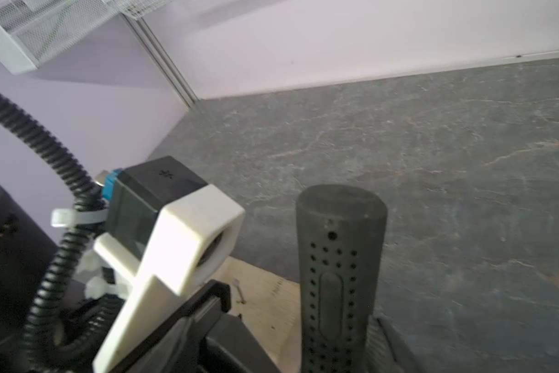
**Lateral shift needed to align the end effector with the pale wooden board located at column 263, row 305 in m? Return JSON. Use signs: + is left.**
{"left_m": 0.017}

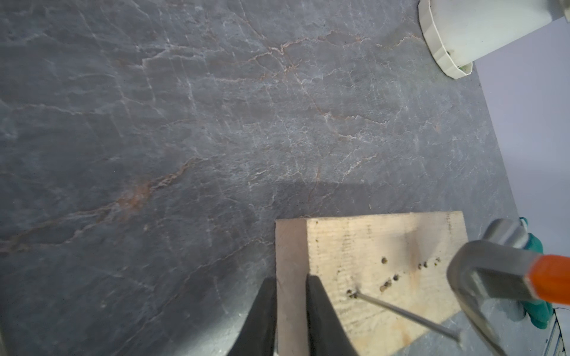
**Lateral shift needed to align the end effector with the block located at column 386, row 243 in m? Return JSON. Positive means left.**
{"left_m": -0.064}

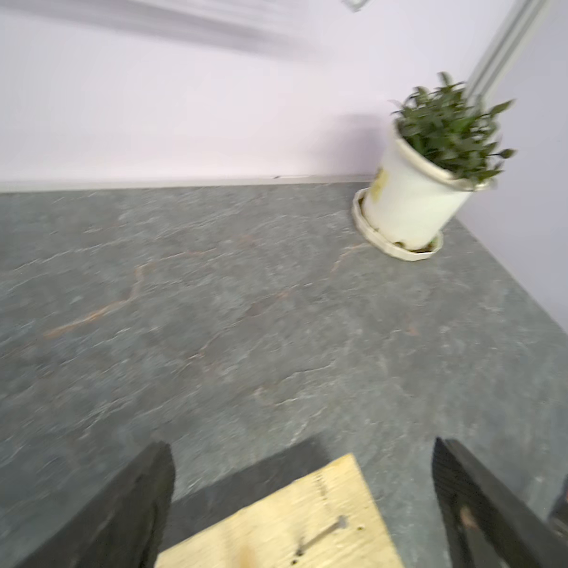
**Lateral shift needed to align the end effector with the thin bent steel nail located at column 323, row 533 in m? Return JSON. Positive means left.**
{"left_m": -0.018}

